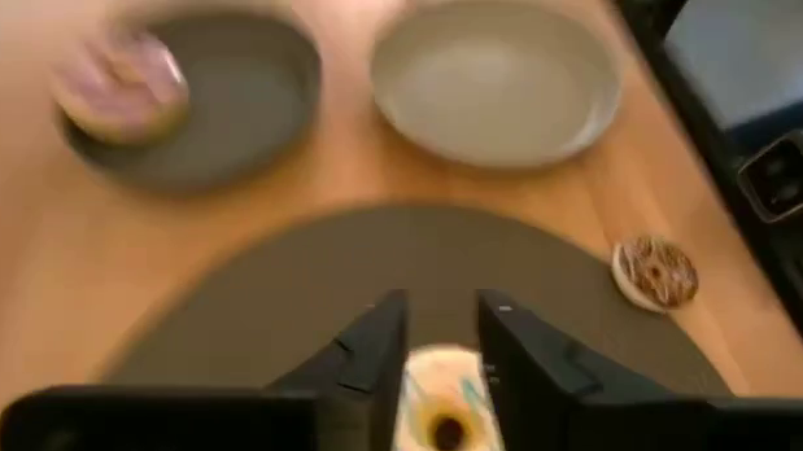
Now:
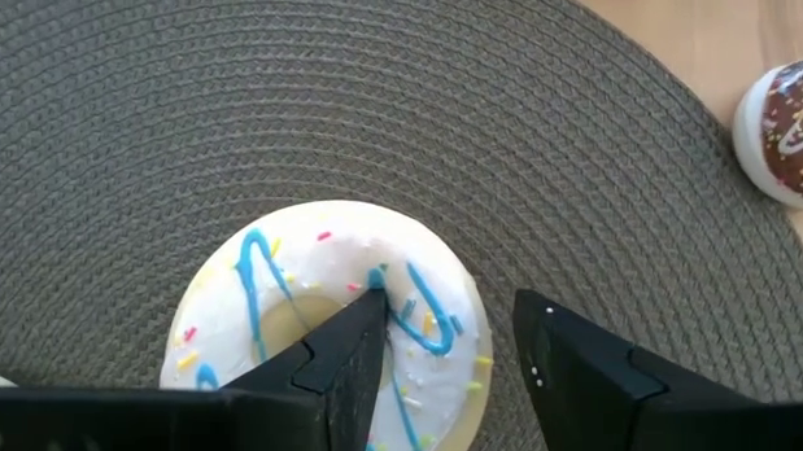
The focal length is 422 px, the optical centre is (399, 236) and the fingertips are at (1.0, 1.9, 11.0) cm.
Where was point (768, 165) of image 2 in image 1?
[634, 286]
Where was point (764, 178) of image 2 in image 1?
[633, 293]
